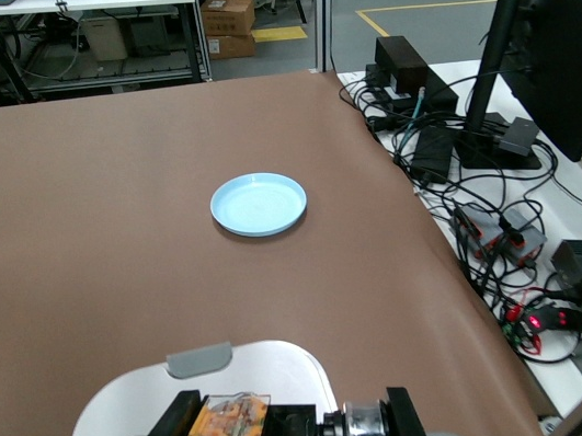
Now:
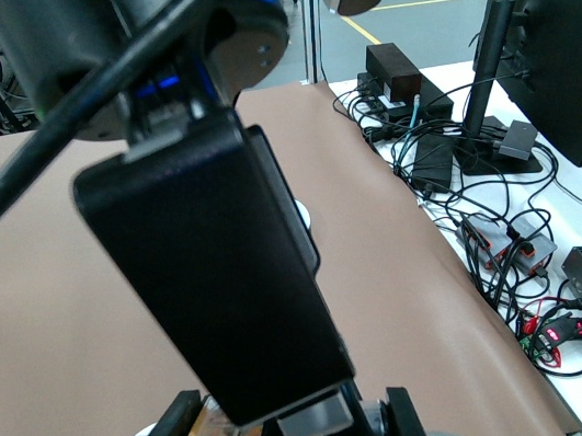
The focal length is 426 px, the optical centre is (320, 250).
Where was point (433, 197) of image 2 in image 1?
[430, 187]
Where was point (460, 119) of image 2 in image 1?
[464, 114]
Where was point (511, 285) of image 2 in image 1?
[498, 274]
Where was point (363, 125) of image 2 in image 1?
[367, 114]
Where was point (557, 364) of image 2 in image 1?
[537, 351]
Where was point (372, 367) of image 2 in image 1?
[355, 343]
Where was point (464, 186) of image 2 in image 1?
[462, 178]
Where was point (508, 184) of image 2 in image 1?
[505, 179]
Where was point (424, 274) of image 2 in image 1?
[414, 259]
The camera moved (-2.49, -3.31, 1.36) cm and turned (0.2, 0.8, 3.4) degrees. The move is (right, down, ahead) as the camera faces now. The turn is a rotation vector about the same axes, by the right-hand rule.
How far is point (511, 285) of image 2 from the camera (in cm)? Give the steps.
Same point in image 1: (498, 274)
Lens distortion: small
Corrected for the turn = (498, 274) rotated by (-0.2, -0.8, -3.4) degrees = (492, 265)
Shift in y = 265 − 285 = -20 px
Pixels from centre = 265 − 250 = 15 px
Depth = (focal length × move down − pixels from centre × move ahead) ÷ shift = (426 × (-3.31) − 15 × 1.36) ÷ (-20) = (-1410.06 − 20.4) ÷ (-20) = -1430.46 ÷ (-20) = 71.5 cm
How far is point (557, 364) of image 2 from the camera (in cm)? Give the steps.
Same point in image 1: (537, 351)
Lens distortion: small
Corrected for the turn = (537, 351) rotated by (-0.2, -0.8, -3.4) degrees = (535, 339)
Shift in y = 339 − 364 = -25 px
Pixels from centre = 339 − 250 = 89 px
Depth = (focal length × move down − pixels from centre × move ahead) ÷ shift = (426 × (-3.31) − 89 × 1.36) ÷ (-25) = (-1410.06 − 121.04) ÷ (-25) = -1531.1 ÷ (-25) = 61.2 cm
